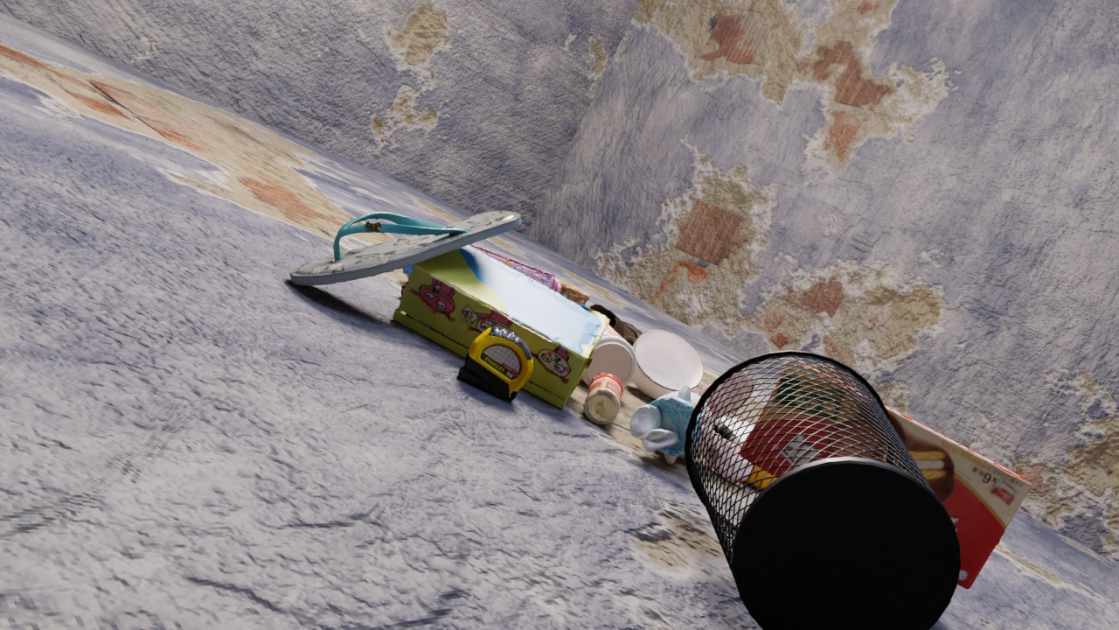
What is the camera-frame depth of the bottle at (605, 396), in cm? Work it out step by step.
Edge pixels: (612, 374), (596, 424)
Physical size parallel to the image plane: about 6.1 cm
Size in the image = sqrt((612 - 596)^2 + (424 - 374)^2) = 52 px
Focal length: about 800 px
Depth = focal length * physical size / size in the image = 800 * 6.1 / 52 = 93.8 cm
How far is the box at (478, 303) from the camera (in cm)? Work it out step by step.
Edge pixels: (410, 270), (588, 367)
Physical size parallel to the image plane: about 23.3 cm
Size in the image = sqrt((588 - 410)^2 + (367 - 270)^2) = 203 px
Depth = focal length * physical size / size in the image = 800 * 23.3 / 203 = 91.8 cm
